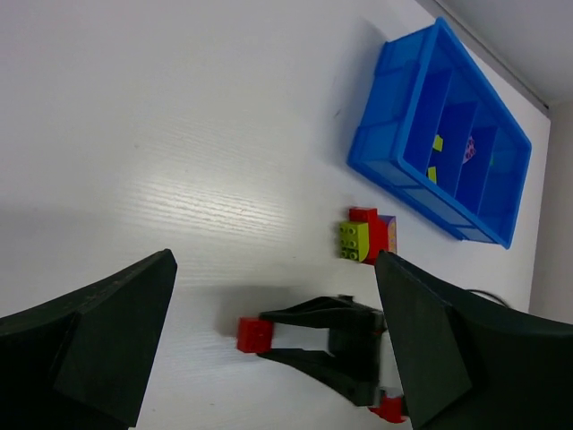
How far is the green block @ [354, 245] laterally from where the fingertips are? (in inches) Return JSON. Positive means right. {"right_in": 3.5}
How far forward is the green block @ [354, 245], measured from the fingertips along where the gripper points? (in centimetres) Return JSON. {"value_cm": 17.0}
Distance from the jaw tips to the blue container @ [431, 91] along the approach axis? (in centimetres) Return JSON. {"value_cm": 36.7}
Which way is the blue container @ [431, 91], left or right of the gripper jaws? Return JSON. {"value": "right"}
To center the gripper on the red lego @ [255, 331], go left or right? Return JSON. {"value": "left"}
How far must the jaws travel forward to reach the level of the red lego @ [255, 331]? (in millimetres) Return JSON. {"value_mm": 53}
